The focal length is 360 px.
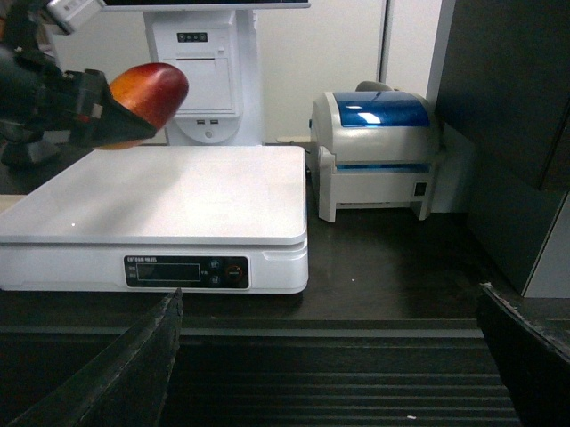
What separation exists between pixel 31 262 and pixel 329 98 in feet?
1.46

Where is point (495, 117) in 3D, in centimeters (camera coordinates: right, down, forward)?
(20.2, -10.3, 35.4)

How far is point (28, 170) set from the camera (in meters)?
0.75

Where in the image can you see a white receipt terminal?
(206, 72)

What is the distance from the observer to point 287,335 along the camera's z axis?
39.9 centimetres

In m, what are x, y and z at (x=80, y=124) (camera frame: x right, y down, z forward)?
(-0.150, -0.071, 0.257)

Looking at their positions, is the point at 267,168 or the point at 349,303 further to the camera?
the point at 267,168

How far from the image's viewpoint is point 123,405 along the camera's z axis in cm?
7.3

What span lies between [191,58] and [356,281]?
436 millimetres

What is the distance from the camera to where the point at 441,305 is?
1.353 ft

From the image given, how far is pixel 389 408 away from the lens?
45.0cm

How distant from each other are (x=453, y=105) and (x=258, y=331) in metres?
0.38

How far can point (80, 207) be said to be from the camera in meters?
0.43

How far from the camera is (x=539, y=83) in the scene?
0.951 ft

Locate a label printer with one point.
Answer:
(378,151)

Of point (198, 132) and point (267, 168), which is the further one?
point (198, 132)

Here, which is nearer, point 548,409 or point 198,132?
point 548,409

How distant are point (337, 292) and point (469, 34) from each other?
33.6 cm

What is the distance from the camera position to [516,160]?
32.3 centimetres
